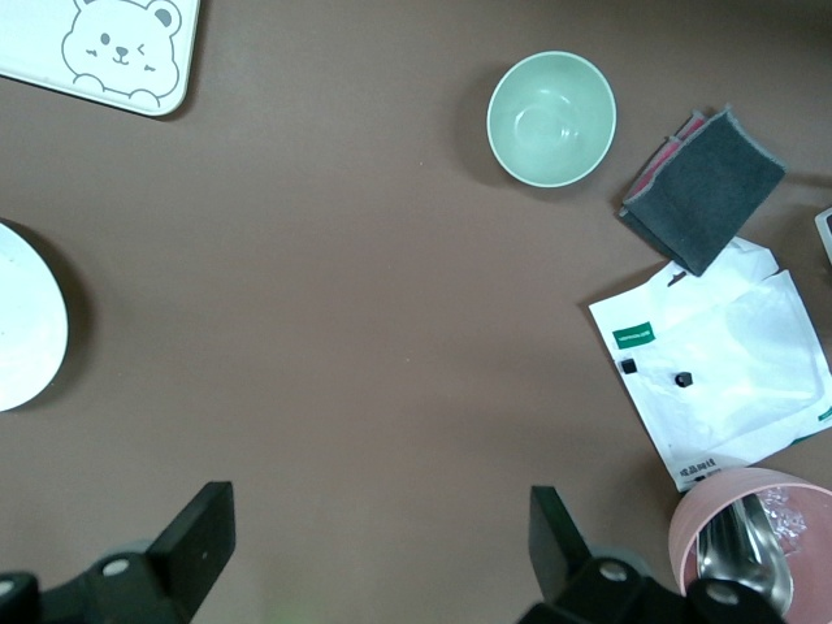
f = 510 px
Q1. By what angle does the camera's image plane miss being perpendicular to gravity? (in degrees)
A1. 12

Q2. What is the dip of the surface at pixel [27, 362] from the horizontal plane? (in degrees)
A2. 26

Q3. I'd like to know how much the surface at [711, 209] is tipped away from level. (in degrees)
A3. 1

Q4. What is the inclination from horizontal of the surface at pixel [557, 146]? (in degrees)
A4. 13

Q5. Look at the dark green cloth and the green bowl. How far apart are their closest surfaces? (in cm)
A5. 6

